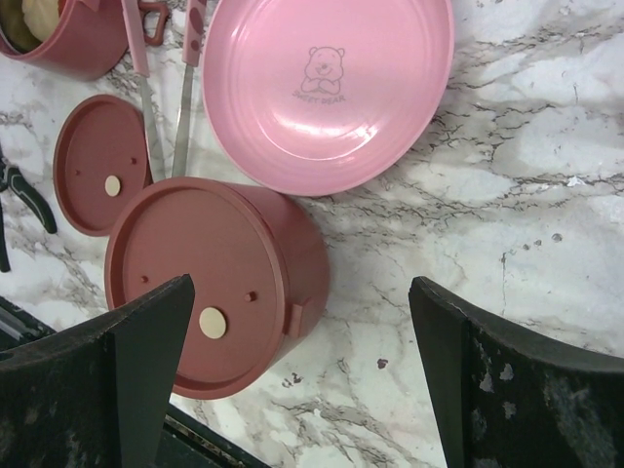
camera to the spot at (299, 44) distance pls
Options: 167mm | 307mm
Answer: 307mm
How much distance separates the camera from the spot at (505, 193)?
Options: 574mm | 262mm | 120mm
Answer: 262mm
i need the depth for the spot at (80, 55)
Options: 82mm | 744mm | 357mm | 172mm
Answer: 357mm
